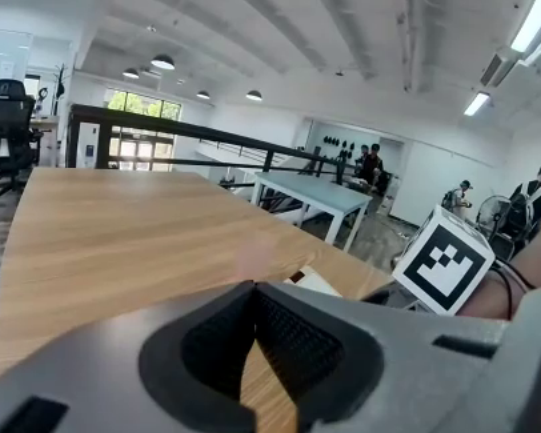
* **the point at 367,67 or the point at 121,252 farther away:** The point at 367,67
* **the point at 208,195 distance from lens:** 32.0 inches
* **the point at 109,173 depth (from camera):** 26.8 inches
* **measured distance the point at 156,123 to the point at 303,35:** 185.4 inches
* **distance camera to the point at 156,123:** 36.1 inches
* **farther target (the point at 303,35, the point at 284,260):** The point at 303,35
